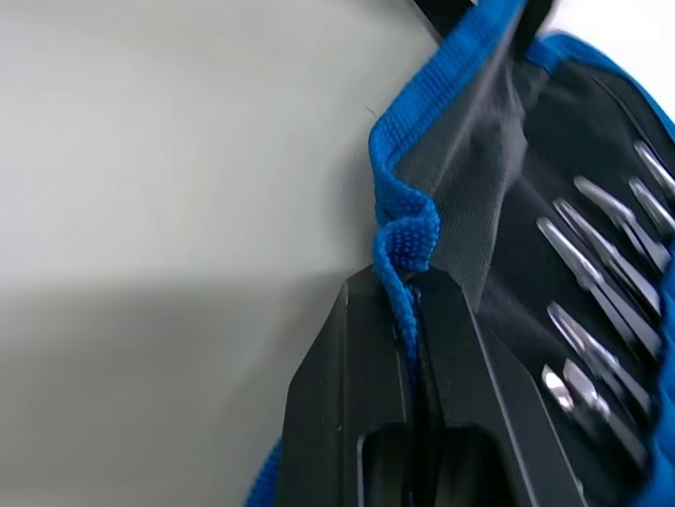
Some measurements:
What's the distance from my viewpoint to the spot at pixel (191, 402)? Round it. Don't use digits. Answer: Eight centimetres
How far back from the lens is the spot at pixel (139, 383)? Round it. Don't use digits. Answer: Eight centimetres
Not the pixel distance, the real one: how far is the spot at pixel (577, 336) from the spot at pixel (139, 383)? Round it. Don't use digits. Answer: Eleven centimetres
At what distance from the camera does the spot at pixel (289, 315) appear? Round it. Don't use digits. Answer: Nine centimetres
